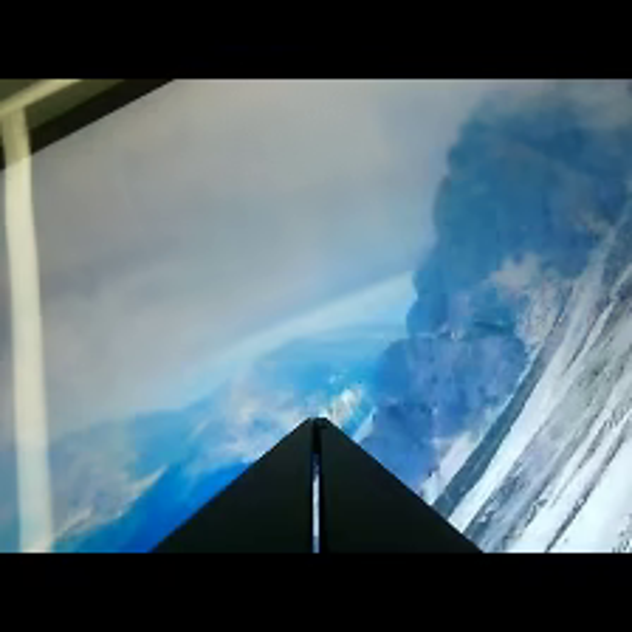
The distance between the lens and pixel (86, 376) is 27 in.
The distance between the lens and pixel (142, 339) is 26 in.
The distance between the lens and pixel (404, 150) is 25 in.
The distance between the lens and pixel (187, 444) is 23 in.
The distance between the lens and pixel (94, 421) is 25 in.
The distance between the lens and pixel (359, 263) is 23 in.
